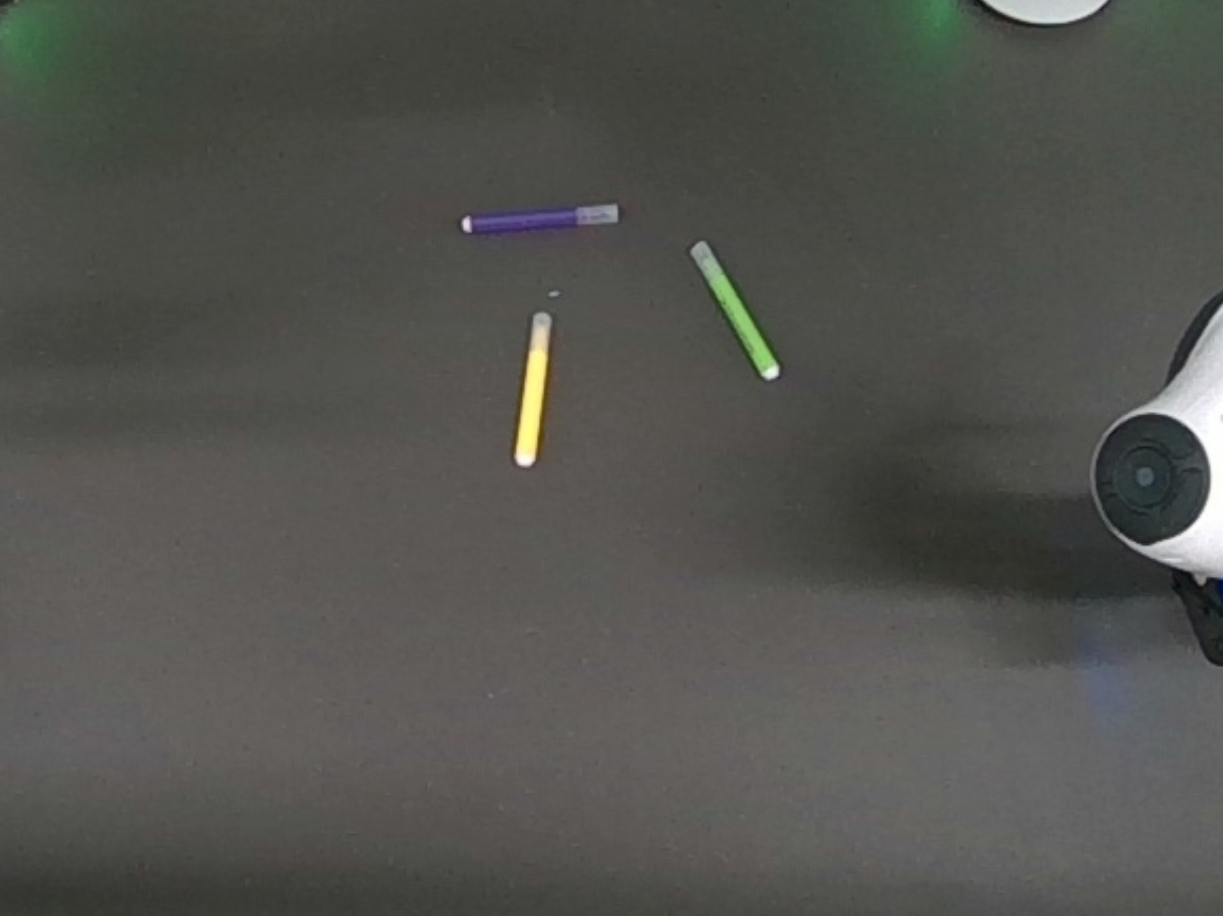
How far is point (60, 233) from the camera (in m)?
1.196
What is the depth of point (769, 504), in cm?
108.4
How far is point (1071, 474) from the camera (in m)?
1.082
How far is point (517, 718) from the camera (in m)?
1.036
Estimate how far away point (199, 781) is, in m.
1.031
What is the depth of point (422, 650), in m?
1.058
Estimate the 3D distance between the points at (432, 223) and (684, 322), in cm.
23.1
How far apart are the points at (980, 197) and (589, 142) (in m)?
0.333
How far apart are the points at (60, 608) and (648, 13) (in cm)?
72.5
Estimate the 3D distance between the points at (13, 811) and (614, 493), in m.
0.516
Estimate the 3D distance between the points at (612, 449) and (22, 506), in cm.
47.7
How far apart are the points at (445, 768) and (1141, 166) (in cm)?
77.6
